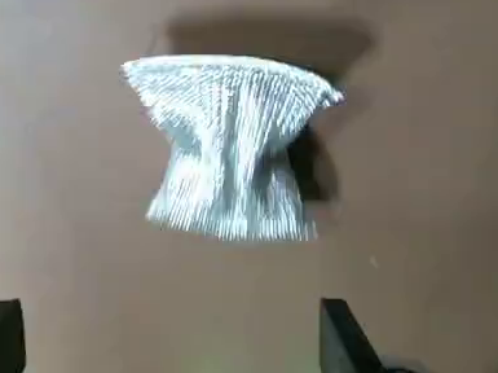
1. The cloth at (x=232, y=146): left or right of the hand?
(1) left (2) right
2
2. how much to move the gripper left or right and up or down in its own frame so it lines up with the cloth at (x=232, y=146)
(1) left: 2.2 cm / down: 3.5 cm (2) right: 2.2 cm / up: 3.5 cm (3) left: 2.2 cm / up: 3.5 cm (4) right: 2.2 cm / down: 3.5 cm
2
